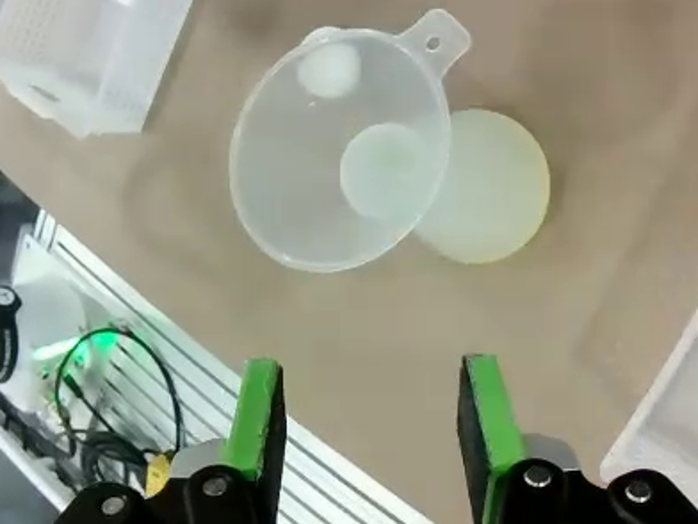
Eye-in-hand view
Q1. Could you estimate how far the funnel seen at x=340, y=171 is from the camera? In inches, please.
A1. around 11.9in

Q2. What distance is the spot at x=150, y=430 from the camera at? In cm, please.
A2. around 79.7cm

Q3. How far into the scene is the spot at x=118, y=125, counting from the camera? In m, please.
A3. around 0.555m

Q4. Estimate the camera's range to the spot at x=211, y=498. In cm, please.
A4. around 9.9cm

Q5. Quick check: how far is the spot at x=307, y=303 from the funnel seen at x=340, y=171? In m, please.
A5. around 0.227m

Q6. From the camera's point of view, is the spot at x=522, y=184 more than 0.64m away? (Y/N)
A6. N

